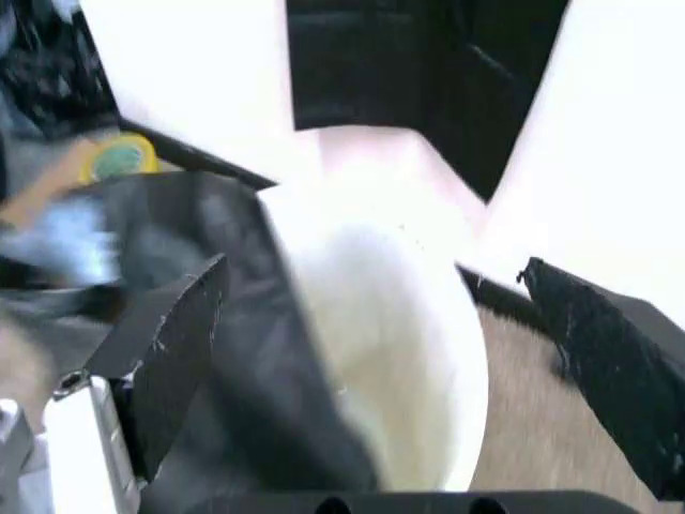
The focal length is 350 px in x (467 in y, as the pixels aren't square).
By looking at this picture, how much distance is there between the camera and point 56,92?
2.406 feet

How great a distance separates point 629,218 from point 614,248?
39mm

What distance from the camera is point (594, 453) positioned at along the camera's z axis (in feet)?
1.613

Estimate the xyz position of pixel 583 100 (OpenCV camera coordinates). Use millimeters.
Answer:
(275, -134, 385)

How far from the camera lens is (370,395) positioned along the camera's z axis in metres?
0.402

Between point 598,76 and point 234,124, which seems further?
point 234,124

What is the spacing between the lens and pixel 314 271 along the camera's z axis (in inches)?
14.65

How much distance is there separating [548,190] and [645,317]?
429 mm

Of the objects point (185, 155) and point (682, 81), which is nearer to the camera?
point (682, 81)

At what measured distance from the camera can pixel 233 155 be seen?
26.28 inches

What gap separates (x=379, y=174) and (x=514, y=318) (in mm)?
296

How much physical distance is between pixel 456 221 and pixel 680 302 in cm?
29.9

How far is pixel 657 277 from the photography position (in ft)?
1.491

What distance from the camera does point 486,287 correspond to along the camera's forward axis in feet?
1.913

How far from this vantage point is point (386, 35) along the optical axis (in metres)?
0.410

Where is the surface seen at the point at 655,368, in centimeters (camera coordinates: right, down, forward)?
(6.9, 1.8, 7.4)

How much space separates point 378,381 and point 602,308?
1.039 ft

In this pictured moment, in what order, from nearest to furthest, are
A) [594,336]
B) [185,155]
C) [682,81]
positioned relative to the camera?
1. [594,336]
2. [682,81]
3. [185,155]

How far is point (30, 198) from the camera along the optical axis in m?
0.578

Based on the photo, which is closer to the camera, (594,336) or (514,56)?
(594,336)

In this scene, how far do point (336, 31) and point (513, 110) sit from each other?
0.721 ft

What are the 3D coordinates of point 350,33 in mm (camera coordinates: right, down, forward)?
(14, -205, 419)

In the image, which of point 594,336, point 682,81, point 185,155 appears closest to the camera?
point 594,336
